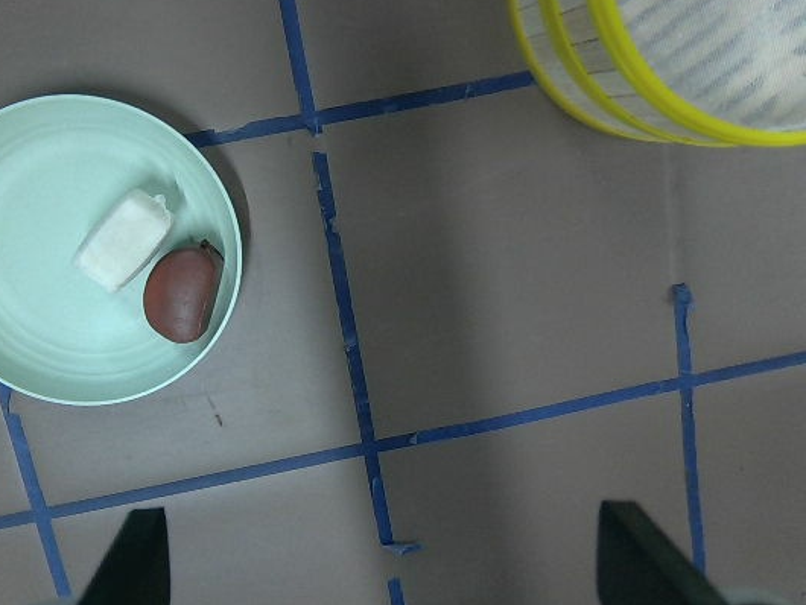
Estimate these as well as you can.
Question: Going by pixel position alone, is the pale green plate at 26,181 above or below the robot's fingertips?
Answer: above

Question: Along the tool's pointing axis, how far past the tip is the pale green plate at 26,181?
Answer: 301 millimeters

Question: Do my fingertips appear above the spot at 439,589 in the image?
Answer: yes

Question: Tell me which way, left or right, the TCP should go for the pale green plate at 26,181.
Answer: left

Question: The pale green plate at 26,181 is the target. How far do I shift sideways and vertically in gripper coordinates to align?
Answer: 205 millimeters left, 82 millimeters up

